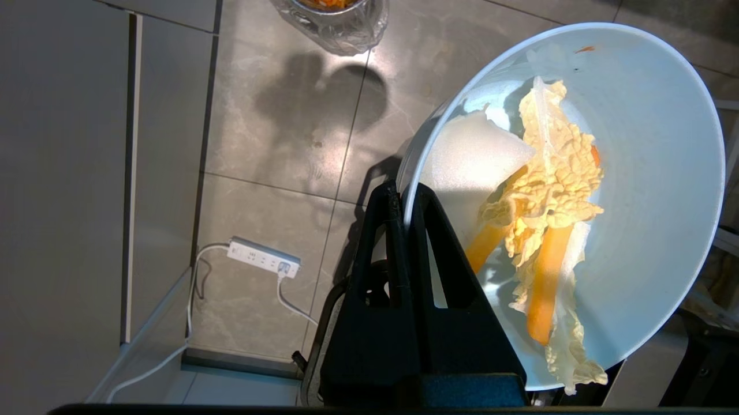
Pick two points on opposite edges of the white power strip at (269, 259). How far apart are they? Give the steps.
Actual span: about 21.5 cm
Opposite edges: (229, 245), (298, 269)
Apparent span = sqrt((298 - 229)^2 + (269 - 245)^2) = 73 px
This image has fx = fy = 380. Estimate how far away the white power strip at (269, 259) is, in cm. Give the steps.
Depth = focal length * actual span / apparent span = 380 * 21.5 / 73 = 111.9 cm
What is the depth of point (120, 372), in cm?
72.2
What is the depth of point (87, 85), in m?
0.455
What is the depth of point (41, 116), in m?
0.392
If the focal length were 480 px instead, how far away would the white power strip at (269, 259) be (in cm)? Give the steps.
Depth = focal length * actual span / apparent span = 480 * 21.5 / 73 = 141.4 cm
